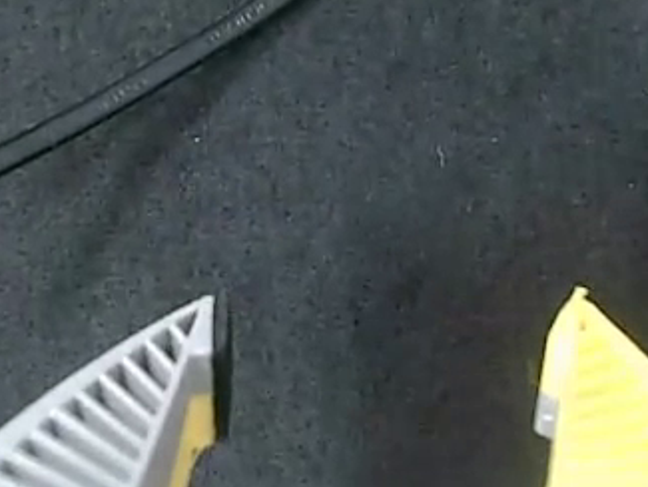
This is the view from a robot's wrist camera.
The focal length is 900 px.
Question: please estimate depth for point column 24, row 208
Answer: 0.173 m

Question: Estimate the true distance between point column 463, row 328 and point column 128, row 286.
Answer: 0.061 m

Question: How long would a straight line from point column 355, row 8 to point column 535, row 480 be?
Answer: 0.090 m

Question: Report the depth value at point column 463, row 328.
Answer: 0.162 m

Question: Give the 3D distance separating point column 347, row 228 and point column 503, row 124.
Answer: 0.034 m

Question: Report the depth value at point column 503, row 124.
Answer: 0.165 m

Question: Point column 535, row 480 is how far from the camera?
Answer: 0.157 m

